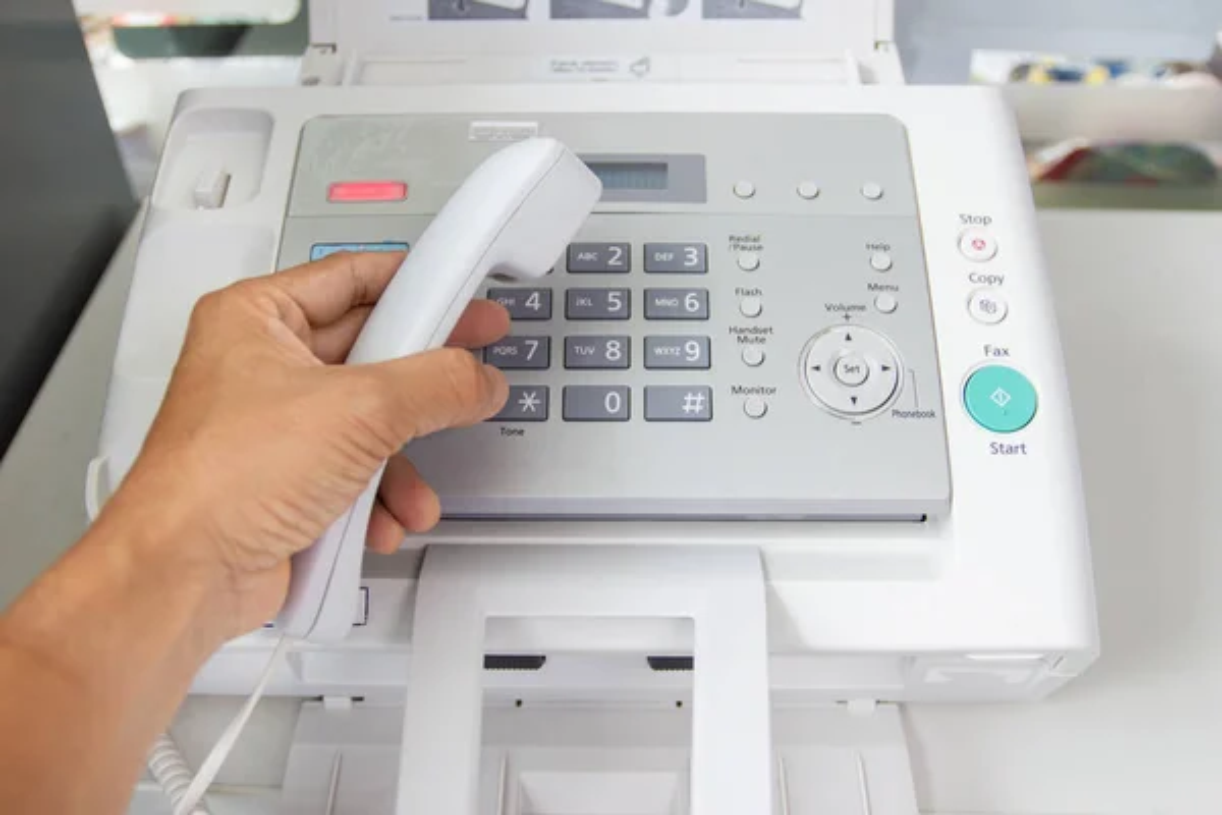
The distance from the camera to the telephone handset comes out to 60.2 cm.
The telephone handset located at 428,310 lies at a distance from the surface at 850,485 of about 15.4 cm.
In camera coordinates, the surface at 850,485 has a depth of 62.7 cm.
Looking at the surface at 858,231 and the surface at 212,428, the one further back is the surface at 858,231.
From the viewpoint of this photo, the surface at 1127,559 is 73.1 cm away.
